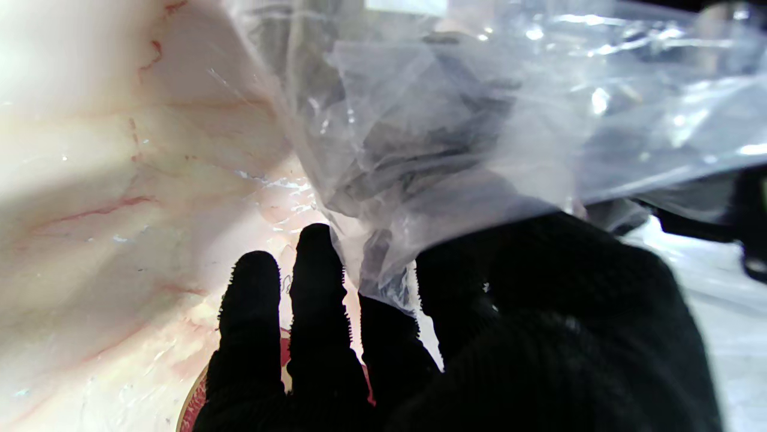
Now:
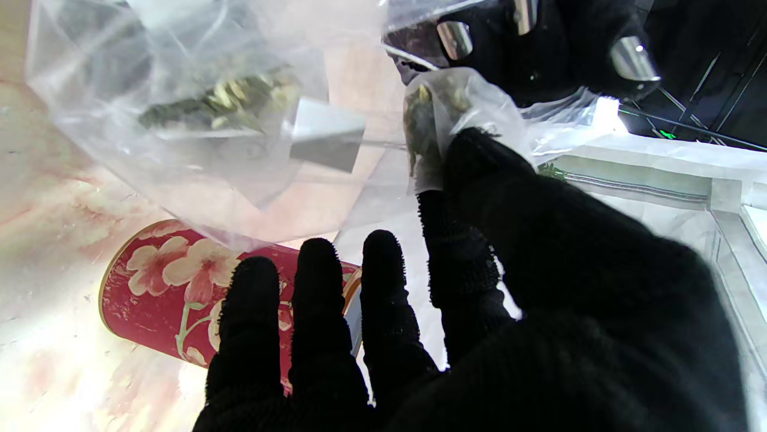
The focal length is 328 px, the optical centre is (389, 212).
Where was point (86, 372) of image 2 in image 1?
out of view
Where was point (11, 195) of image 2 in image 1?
[128, 315]
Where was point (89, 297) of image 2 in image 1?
[170, 419]
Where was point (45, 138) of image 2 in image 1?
[172, 253]
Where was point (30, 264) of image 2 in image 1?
[126, 388]
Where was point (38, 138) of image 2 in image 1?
[166, 253]
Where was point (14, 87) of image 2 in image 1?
[158, 205]
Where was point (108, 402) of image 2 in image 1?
out of view
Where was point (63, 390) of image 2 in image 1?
out of view
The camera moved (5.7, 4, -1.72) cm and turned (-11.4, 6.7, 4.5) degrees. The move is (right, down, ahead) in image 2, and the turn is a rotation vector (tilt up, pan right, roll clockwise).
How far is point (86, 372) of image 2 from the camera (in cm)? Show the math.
In image 1: out of view, so can't triangulate
Depth by eye: about 23.5 cm
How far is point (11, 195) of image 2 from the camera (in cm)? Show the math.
In image 1: (128, 315)
Lens distortion: too large to triangulate
Depth by eye: about 17.3 cm
